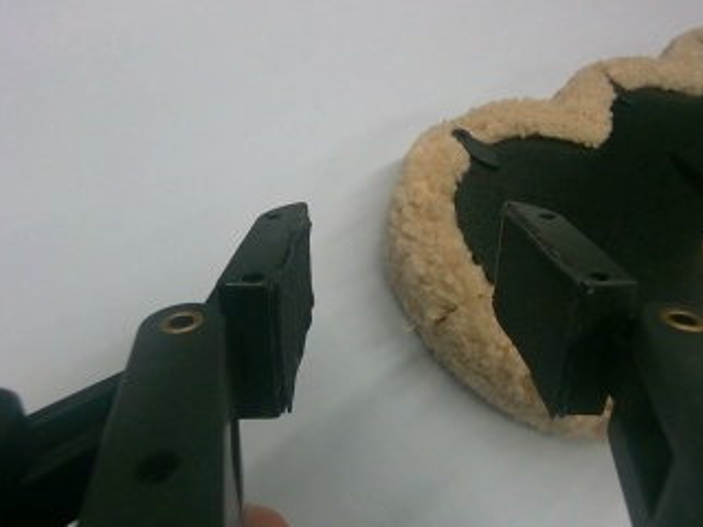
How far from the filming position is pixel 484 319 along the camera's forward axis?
0.136m

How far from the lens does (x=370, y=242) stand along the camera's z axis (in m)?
0.173

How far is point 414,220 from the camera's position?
6.01 inches

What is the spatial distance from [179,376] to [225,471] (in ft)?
0.057

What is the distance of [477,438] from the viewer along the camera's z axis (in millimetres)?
138

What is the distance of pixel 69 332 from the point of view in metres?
0.139

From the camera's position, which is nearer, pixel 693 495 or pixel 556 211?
pixel 693 495

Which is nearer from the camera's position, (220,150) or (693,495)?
(693,495)

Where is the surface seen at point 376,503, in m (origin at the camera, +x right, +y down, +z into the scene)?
(0.007, 0.063, 0.125)

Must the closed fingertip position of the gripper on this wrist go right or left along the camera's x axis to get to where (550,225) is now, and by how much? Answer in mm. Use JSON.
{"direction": "right", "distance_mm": 30}

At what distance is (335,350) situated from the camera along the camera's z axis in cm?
14.8

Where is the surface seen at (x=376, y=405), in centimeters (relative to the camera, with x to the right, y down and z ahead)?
(0.8, 4.2, 14.0)

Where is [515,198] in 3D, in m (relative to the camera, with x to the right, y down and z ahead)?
(0.058, -0.023, 0.165)

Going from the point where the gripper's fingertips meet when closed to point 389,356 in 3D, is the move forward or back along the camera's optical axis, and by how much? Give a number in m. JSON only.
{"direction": "forward", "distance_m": 0.042}

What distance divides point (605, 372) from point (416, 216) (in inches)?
3.34

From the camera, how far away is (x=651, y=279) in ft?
0.497

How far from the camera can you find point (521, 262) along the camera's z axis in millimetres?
95

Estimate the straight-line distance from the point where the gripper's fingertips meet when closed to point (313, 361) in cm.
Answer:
5.5

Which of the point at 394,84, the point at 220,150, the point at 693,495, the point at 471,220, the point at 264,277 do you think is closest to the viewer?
the point at 693,495

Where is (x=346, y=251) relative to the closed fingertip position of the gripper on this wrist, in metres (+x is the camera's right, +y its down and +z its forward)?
(-0.012, 0.000, 0.062)

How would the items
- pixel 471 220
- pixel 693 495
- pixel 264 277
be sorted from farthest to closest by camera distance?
pixel 471 220, pixel 264 277, pixel 693 495

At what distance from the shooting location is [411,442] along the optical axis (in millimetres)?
135

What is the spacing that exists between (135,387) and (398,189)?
0.380ft

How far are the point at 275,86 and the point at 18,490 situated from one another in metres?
0.189

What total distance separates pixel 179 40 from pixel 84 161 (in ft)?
0.278

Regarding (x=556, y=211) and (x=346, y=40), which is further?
(x=346, y=40)

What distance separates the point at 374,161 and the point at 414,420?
107 millimetres
